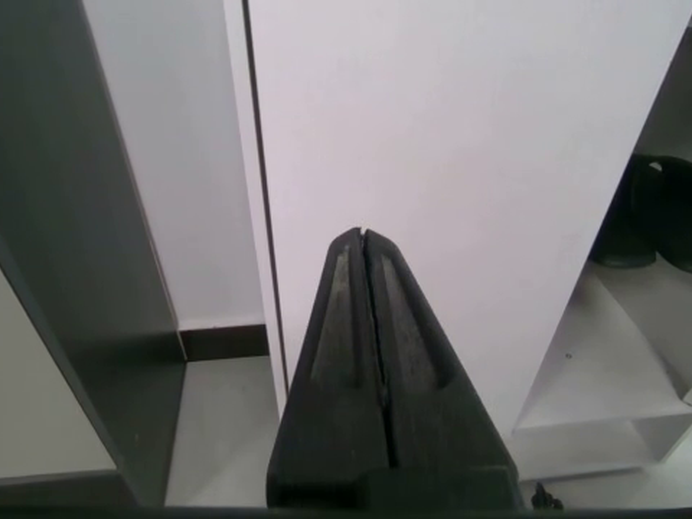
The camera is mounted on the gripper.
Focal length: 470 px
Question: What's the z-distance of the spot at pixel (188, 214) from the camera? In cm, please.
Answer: 60.3cm

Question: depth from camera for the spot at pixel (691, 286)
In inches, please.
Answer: 22.3in

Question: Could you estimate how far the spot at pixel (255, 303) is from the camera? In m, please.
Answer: 0.716m

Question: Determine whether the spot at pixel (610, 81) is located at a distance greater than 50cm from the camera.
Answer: No

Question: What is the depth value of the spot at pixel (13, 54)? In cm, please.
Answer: 32.5cm

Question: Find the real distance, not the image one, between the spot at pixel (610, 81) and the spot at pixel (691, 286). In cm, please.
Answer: 39.7cm

